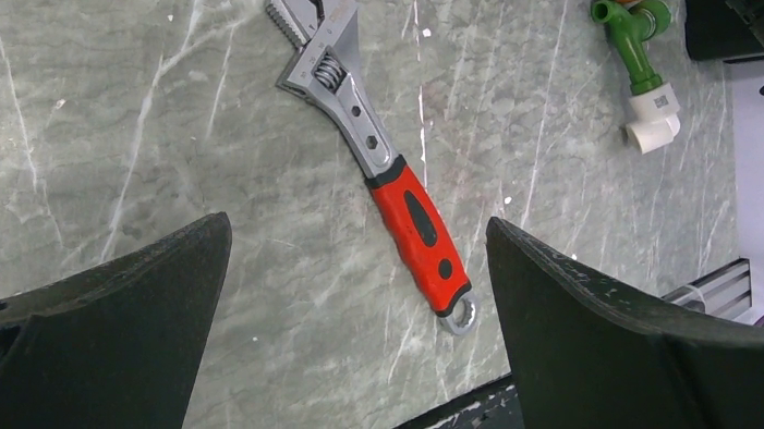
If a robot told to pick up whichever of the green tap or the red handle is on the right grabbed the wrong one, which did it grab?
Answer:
The red handle
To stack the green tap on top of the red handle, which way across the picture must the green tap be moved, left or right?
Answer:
Left
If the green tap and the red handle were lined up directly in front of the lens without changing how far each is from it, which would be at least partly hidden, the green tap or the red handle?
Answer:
The green tap
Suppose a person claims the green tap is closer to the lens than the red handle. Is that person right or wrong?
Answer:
Wrong
